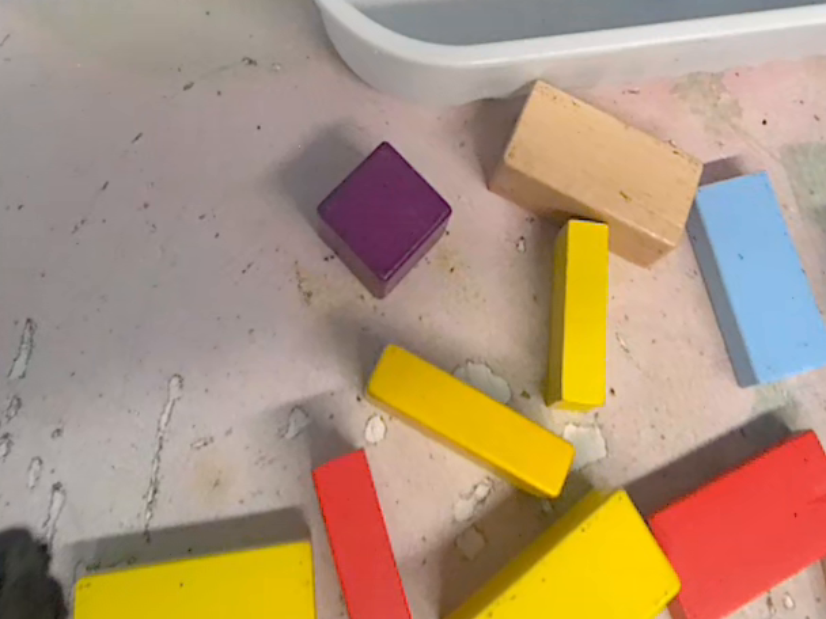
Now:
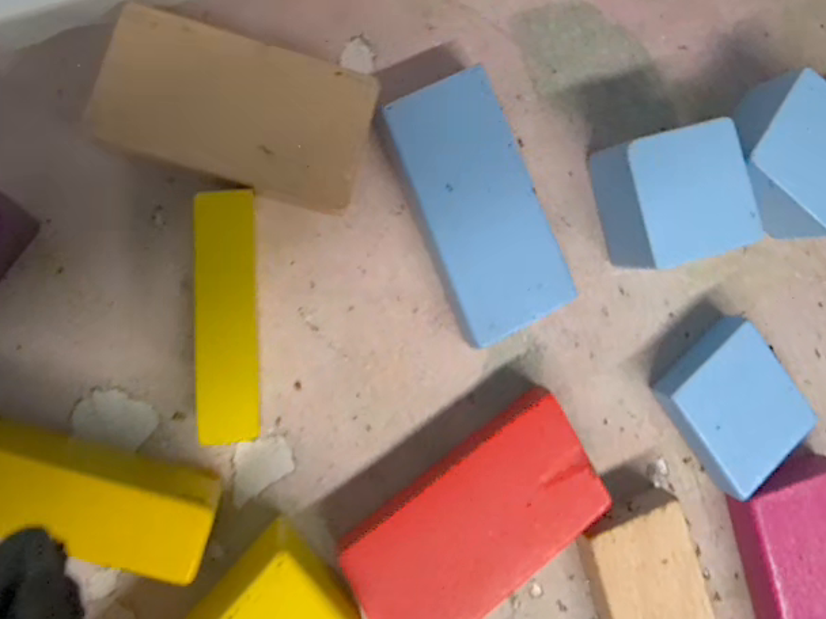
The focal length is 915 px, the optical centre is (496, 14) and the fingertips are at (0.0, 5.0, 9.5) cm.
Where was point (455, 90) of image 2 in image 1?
[747, 186]
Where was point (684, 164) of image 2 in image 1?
out of view
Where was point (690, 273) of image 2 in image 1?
out of view
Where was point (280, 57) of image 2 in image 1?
[636, 135]
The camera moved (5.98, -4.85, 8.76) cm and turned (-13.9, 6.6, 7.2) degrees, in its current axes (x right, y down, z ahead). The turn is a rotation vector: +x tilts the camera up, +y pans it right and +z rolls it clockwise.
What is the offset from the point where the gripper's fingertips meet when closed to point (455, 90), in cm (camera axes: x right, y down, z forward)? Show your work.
Match in image 1: (747, 186)
Lens distortion: small
With the camera's turn undone = (747, 186) rotated by (13.9, -6.6, -7.2) degrees = (639, -64)
Disparity in x = 639 - 455 = 184 px
Pixels from centre = 639 - 496 = 143 px
Depth = (focal length × move right - pixels from centre × move ahead) / disparity = (915 × 5.98 - 143 × 8.76) / 184 = (5471.7 - 1252.68) / 184 = 4219.02 / 184 = 22.9 cm
Right of the camera = (x - centre x) × depth / focal length = (455 - 496) × 22.9 / 915 = -1.0 cm
Down from the camera = (y - centre y) × depth / focal length = (90 - 14) × 22.9 / 915 = 1.9 cm
Offset = (right, down, depth) - fingertips = (-1.0, 1.9, 22.9) - (0.0, 5.0, 9.5) = (-1.0, -3.1, 13.4) cm
Between the fingers? no
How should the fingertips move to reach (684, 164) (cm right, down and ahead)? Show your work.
Match in image 1: out of view, so can't triangulate
Depth by eye ≈ 22.5 cm
Right of the camera ≈ 4.6 cm
Down from the camera ≈ 3.4 cm
Offset = (right, down, depth) - fingertips = (4.6, 3.4, 22.5) - (0.0, 5.0, 9.5) = (4.6, -1.6, 13.0) cm
Between the fingers? no
